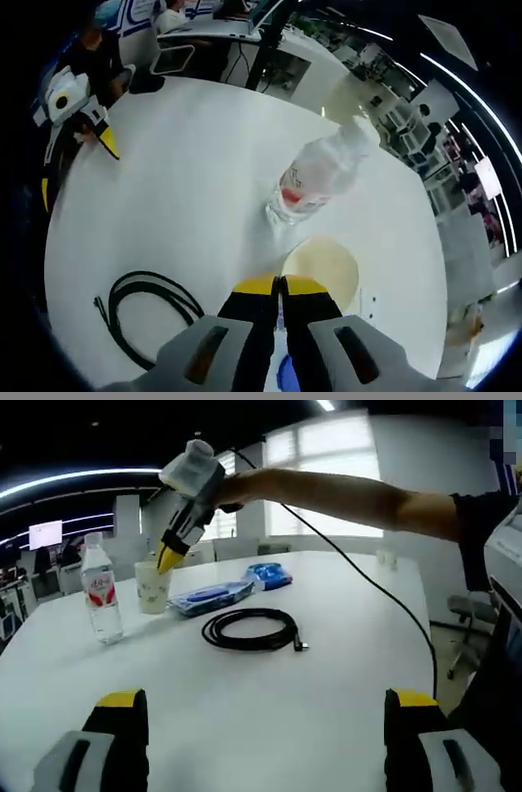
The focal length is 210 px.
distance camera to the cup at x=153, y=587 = 0.303 metres
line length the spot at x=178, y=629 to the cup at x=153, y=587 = 0.081 metres
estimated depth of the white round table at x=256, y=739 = 0.126 metres
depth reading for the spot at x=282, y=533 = 2.898 metres
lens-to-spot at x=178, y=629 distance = 0.321 metres
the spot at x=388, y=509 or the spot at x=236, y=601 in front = The spot at x=388, y=509
